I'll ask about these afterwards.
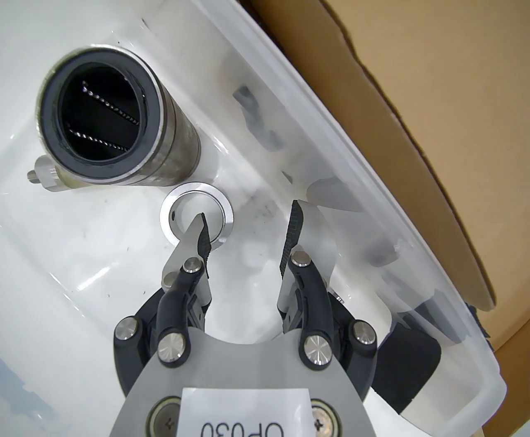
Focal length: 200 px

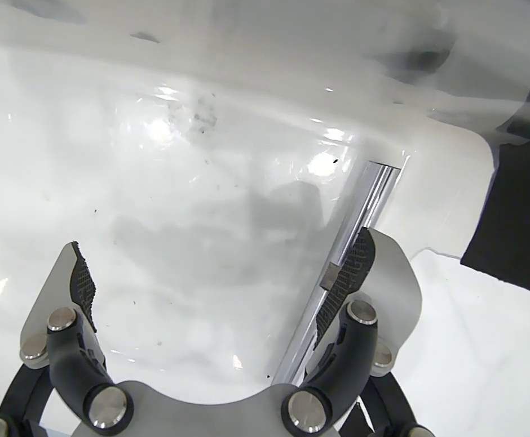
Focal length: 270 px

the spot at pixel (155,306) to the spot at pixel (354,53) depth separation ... 4.0cm.
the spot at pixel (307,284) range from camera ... 16.2cm.
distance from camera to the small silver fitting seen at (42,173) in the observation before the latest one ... 12.1cm.
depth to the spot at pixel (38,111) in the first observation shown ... 7.3cm.
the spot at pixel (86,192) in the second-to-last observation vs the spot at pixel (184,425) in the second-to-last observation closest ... The spot at pixel (184,425) in the second-to-last observation.
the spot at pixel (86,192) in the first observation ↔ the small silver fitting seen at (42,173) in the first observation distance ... 2.8cm.
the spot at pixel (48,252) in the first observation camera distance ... 15.0cm.
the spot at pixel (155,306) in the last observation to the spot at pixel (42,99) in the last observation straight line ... 12.7cm.
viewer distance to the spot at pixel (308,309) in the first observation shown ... 6.9cm.
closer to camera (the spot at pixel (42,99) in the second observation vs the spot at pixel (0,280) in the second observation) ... The spot at pixel (42,99) in the second observation.
